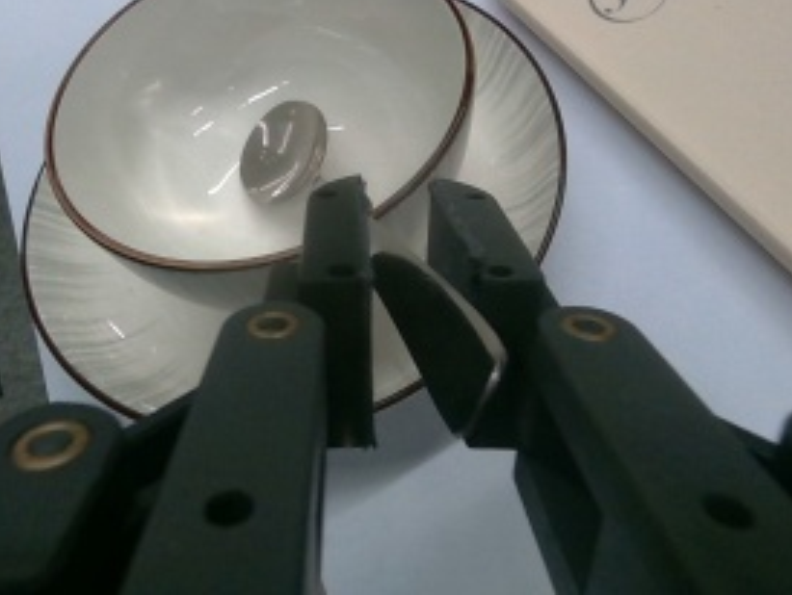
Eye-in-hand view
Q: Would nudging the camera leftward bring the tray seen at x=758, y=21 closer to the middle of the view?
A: no
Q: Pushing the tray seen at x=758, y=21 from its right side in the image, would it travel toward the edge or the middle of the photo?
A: the middle
